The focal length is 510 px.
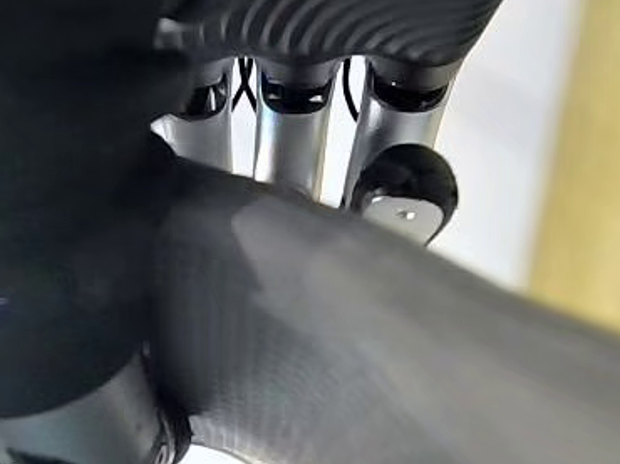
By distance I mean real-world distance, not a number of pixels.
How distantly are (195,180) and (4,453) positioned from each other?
0.05 meters

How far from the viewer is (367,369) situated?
7.1 cm

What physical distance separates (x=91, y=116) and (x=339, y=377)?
48 millimetres

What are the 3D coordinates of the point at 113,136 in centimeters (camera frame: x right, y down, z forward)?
(-2.1, -1.0, 5.2)

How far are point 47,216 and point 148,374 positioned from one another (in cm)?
3.1

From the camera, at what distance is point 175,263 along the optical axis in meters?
0.07

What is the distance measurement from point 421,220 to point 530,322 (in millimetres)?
59

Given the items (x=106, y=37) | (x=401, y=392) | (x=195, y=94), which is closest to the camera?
(x=106, y=37)

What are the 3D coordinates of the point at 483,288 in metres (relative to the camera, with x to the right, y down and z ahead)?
(0.024, 0.008, 0.075)

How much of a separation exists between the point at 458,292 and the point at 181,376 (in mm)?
44

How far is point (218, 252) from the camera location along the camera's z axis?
0.232ft

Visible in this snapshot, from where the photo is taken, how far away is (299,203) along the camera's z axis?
0.08 metres

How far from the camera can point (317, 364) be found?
74mm

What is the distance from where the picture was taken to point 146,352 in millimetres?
74

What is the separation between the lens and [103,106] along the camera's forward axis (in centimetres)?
4.9

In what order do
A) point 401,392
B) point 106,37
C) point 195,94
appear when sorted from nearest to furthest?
1. point 106,37
2. point 401,392
3. point 195,94

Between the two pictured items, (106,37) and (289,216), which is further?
(289,216)

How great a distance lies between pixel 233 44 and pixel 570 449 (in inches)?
2.63

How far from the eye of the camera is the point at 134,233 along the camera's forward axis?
0.06 metres

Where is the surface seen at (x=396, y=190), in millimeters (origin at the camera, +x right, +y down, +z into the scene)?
(20, -10, 125)

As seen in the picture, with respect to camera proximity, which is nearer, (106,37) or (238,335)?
(106,37)

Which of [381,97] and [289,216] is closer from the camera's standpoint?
[289,216]

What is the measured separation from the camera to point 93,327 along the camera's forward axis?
0.06 metres
